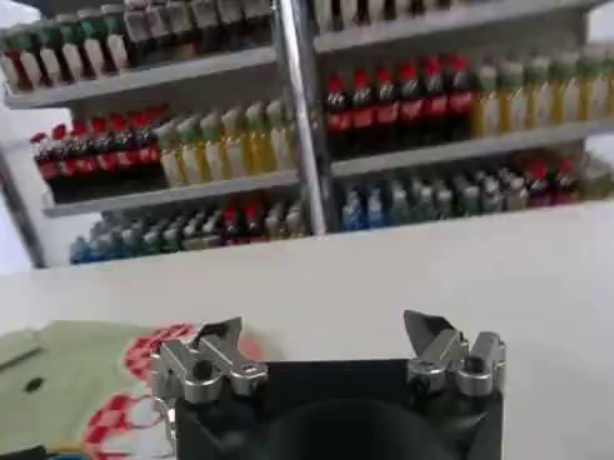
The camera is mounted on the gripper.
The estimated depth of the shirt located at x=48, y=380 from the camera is 15.6 in.
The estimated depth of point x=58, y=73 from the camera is 51.0 in.
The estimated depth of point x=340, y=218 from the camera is 52.5 in.
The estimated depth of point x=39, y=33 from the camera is 49.9 in.
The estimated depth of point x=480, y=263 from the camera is 17.9 in.
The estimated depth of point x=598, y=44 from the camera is 55.5 in.
